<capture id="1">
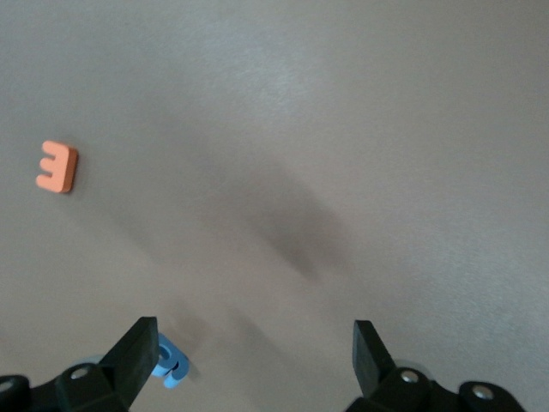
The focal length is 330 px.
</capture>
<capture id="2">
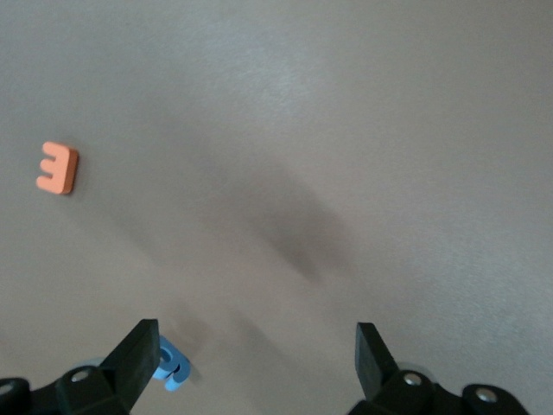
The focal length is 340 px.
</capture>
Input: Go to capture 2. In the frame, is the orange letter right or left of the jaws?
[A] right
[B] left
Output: [B] left
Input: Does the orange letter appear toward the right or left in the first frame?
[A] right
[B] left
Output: [B] left
